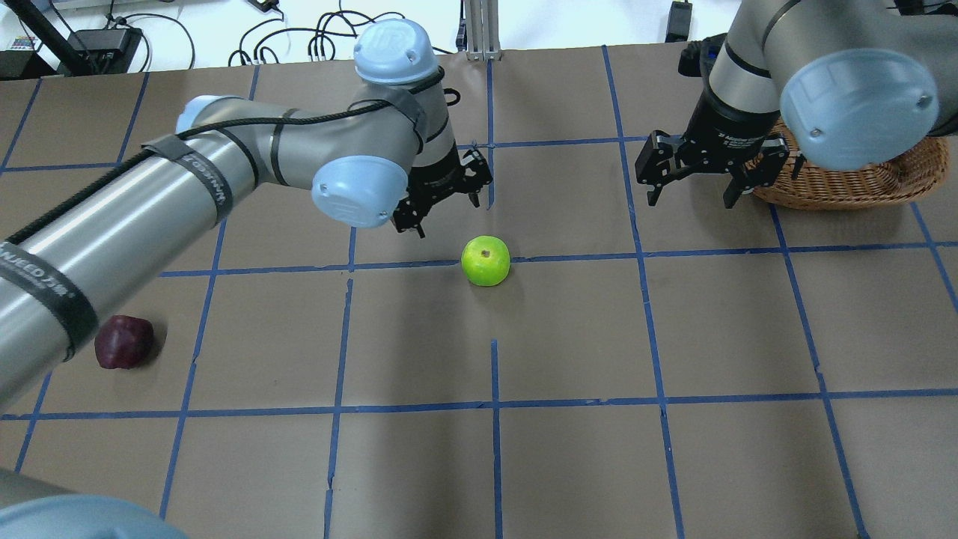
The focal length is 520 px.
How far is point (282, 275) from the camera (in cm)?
89.8
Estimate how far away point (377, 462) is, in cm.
76.3
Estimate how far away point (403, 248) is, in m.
0.901
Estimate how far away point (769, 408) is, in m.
0.765
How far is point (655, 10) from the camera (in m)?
1.214
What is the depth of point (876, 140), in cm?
33.1
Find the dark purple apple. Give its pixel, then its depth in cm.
(122, 340), 79.2 cm
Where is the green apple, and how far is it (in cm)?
(486, 260), 81.2 cm
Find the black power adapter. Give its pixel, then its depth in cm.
(679, 22), 115.5 cm
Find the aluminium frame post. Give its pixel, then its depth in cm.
(483, 40), 102.6 cm
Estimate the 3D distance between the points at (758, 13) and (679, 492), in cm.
60.2
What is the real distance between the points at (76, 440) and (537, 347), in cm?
72.0
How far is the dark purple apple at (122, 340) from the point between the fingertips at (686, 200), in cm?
83.2
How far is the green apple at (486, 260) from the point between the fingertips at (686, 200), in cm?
30.7
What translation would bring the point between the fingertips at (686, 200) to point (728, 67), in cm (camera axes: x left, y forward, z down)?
3.7, -18.7, -9.1
